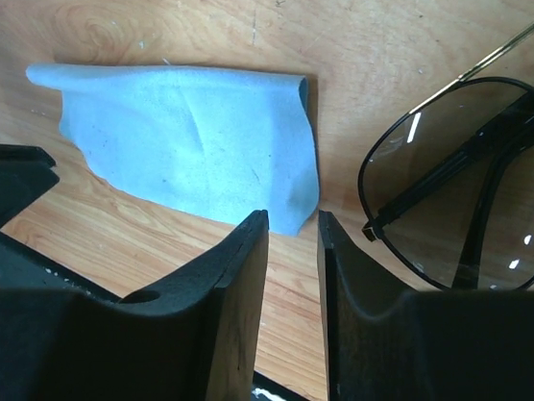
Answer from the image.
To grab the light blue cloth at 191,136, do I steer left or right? left
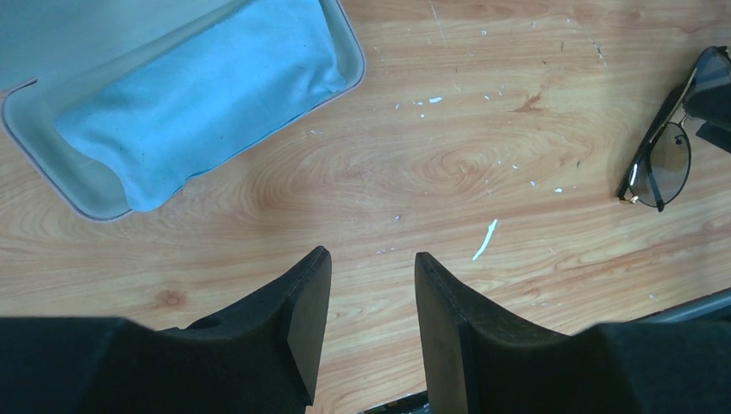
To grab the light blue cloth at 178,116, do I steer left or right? left
